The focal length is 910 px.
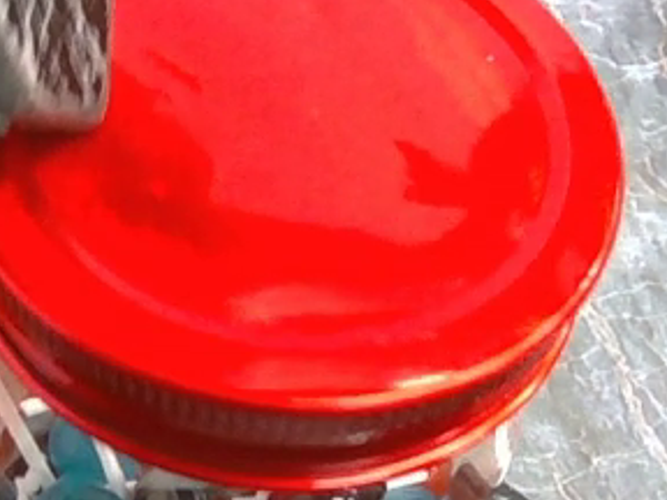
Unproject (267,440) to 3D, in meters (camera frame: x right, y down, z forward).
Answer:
(-0.005, 0.015, 0.069)

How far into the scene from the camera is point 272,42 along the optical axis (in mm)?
86

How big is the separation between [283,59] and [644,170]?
0.663ft

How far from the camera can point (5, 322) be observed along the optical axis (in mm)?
74

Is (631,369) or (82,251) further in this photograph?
(631,369)

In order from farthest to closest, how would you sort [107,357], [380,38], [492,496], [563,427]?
[563,427] > [492,496] > [380,38] > [107,357]

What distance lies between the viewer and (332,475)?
0.243ft

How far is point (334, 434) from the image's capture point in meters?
0.07

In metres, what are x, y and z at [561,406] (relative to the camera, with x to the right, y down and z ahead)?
(0.054, 0.038, 0.221)

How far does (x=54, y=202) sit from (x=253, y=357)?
2.1 cm

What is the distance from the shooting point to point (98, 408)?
0.233 feet

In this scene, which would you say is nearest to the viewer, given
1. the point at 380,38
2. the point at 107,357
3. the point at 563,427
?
the point at 107,357

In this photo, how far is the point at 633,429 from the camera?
0.726 feet

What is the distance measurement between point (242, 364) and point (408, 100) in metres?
0.03

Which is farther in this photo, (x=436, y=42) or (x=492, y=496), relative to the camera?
(x=492, y=496)

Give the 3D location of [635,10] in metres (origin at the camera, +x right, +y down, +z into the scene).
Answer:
(0.092, -0.072, 0.300)

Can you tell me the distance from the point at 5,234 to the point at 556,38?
55mm

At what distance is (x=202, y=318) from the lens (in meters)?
0.07

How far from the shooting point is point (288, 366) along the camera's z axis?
0.07 m

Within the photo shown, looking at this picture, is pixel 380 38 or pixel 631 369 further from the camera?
pixel 631 369

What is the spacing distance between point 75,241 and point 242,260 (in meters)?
0.01

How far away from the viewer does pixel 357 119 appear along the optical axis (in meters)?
0.08

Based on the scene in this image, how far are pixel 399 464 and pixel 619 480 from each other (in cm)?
15.5
